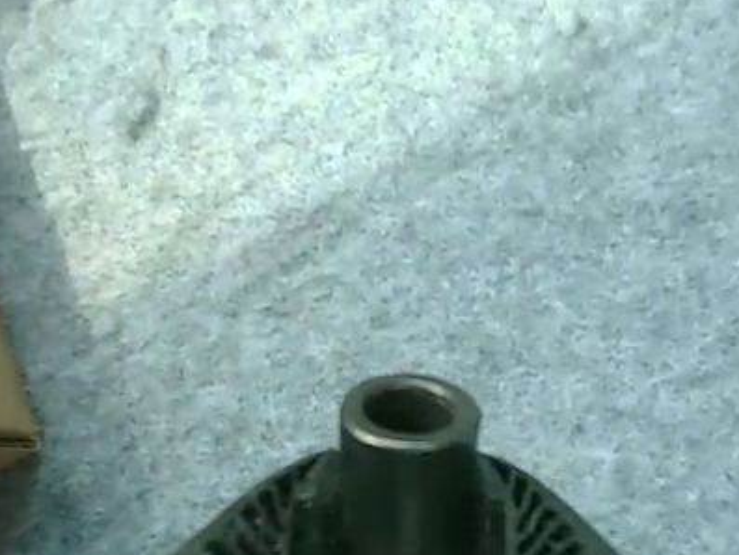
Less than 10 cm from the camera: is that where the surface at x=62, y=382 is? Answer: No.
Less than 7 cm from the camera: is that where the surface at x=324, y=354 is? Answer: No.
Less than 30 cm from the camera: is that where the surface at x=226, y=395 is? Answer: Yes.
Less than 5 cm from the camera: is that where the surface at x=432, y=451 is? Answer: No.
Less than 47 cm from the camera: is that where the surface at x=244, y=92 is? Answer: Yes.
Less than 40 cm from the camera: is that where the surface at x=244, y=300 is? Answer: Yes.
